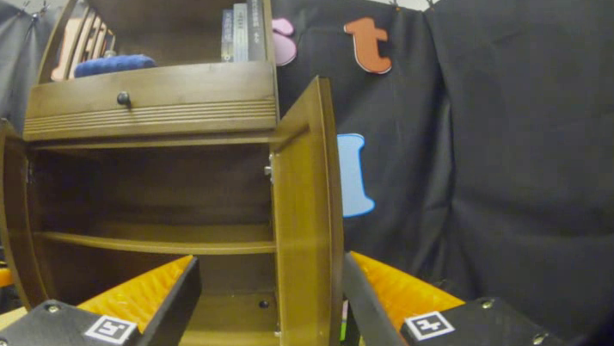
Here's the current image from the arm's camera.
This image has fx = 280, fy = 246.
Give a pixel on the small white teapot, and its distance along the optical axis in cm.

Small white teapot not visible

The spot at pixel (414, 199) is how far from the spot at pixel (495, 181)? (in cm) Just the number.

31.7

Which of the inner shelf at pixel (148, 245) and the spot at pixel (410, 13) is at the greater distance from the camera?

spot at pixel (410, 13)

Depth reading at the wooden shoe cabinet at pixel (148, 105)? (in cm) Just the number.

42.3

